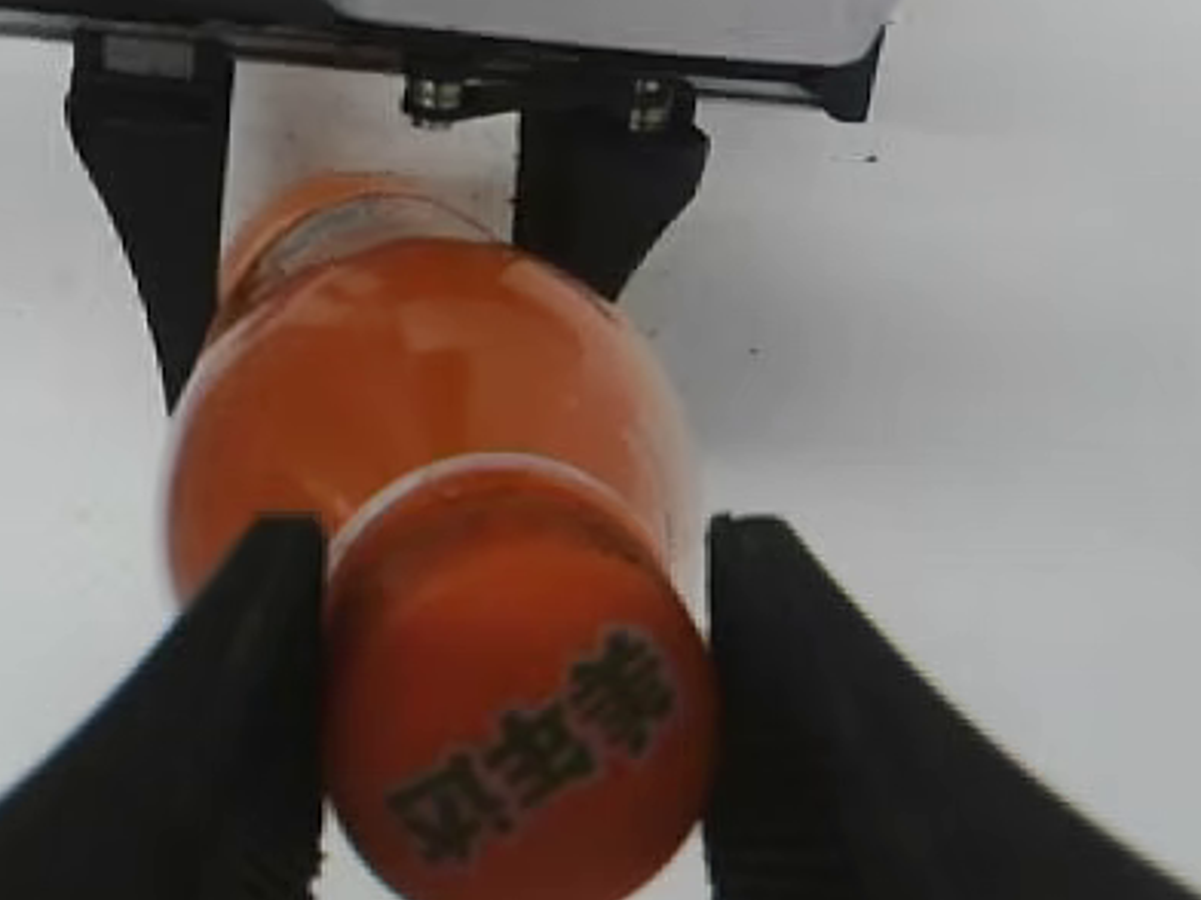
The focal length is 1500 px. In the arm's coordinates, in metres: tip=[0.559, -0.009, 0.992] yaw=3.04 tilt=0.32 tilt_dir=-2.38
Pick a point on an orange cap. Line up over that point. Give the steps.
Orange cap: at (522, 745)
Where the gripper would land: (522, 626)
Offset right in the picture ~ -0.005 m
Offset up in the picture ~ -0.001 m
Picture right, in the arm's axes = (cos(yaw), sin(yaw)) = (cos(3.04), sin(3.04)) = (-0.995, 0.101)
Picture up, in the arm's axes = (-sin(yaw), cos(yaw)) = (-0.101, -0.995)
Move = offset right * picture right + offset up * picture up = -0.005 * (-0.995, 0.101) + (-0.001) * (-0.101, -0.995) = (0.005, 0.000) m
Target = tip + move = (0.559, -0.009) + (0.005, 0.000) = (0.564, -0.009) m
Length of the move = sqrt(0.005**2 + 0.000**2) = 0.005 m
Lined up already (within 0.02 m)? 0.005 < 0.02, so yes
